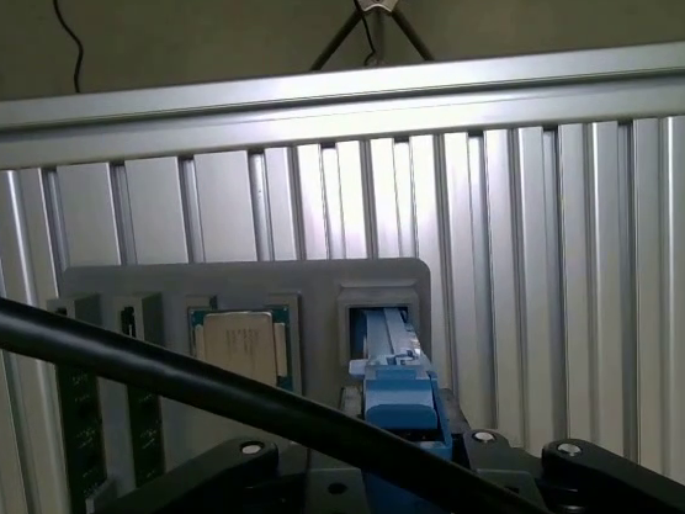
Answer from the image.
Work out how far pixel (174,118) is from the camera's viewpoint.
27.3 centimeters
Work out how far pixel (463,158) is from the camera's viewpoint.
26.4 centimeters
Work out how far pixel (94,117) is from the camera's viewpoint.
27.4 centimeters
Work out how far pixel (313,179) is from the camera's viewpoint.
27.0 centimeters
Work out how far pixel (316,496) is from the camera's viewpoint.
8.2 centimeters
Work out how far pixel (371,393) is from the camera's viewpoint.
12.7 centimeters
